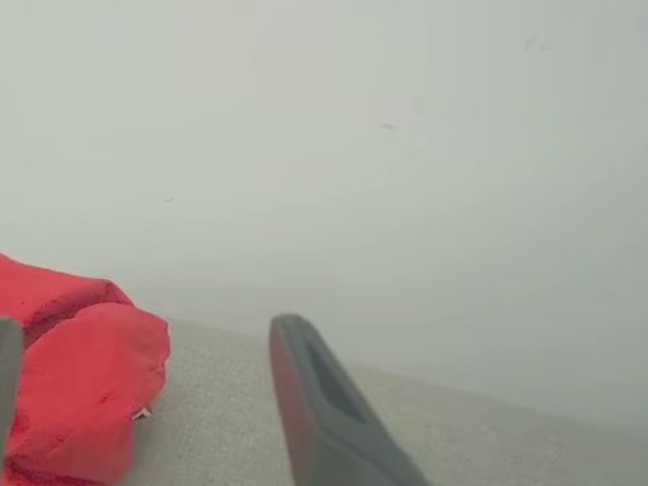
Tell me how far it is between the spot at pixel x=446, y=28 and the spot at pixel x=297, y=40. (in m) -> 0.132 metres
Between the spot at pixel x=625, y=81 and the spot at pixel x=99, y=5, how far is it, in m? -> 0.489 metres
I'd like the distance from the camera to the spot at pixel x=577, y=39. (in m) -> 0.604 metres
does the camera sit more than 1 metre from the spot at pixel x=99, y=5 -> No
